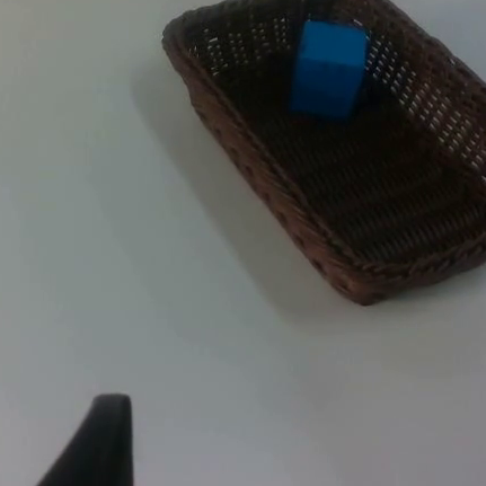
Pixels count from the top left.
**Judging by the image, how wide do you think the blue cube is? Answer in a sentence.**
My estimate is 51 millimeters.

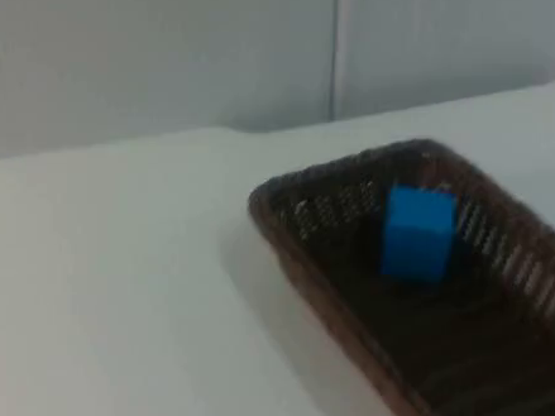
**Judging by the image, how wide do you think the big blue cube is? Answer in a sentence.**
My estimate is 53 millimeters.

